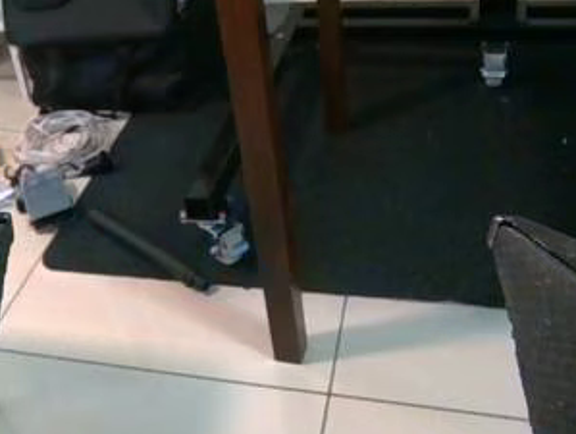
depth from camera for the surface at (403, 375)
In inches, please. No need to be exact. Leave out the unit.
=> 42
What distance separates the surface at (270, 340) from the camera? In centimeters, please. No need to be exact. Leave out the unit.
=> 108
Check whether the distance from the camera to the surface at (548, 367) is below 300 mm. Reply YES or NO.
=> YES
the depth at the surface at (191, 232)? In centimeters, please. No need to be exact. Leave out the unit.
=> 132
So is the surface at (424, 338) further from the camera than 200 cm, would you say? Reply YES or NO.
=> NO
